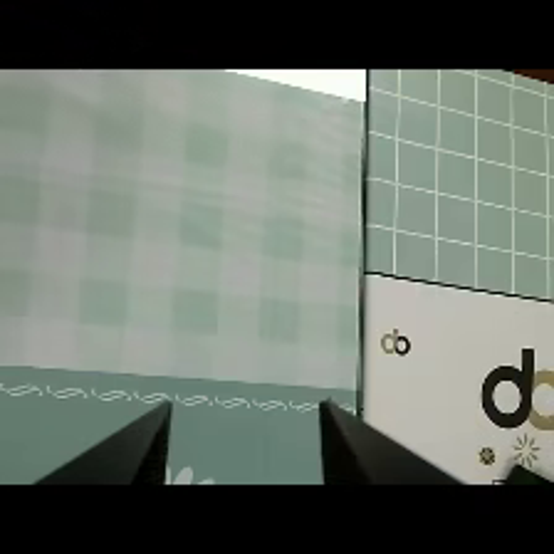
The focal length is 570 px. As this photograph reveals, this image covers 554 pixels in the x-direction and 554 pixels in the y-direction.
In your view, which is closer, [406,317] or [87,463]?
[87,463]

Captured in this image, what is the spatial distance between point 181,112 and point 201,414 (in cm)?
28.4

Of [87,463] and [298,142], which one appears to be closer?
[87,463]

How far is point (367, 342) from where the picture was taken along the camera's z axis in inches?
22.53

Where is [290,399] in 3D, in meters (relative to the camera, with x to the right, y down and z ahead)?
(0.048, 0.087, 0.539)

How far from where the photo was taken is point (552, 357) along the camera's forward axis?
644 mm

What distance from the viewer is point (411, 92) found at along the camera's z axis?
2.058 ft

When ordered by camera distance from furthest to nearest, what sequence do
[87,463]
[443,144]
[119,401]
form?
[443,144] → [119,401] → [87,463]

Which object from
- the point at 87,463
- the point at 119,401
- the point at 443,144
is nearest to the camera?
the point at 87,463

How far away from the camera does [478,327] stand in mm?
617

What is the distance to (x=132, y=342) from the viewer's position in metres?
0.498

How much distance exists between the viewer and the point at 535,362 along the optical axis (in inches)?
25.02

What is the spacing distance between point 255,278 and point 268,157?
12.3 centimetres

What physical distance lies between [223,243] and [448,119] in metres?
0.309

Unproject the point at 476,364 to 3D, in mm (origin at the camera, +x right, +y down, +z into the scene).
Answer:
(253, 61, 610)

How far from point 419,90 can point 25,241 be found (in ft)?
1.472

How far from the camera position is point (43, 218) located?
0.487 meters

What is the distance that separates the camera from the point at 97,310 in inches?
19.37

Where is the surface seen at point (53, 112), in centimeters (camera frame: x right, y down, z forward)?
(-16.5, -17.2, 50.1)

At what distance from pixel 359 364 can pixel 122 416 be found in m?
0.237

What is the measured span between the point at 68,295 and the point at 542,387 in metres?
0.517

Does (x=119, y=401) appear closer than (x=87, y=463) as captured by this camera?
No

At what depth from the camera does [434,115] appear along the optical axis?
633mm
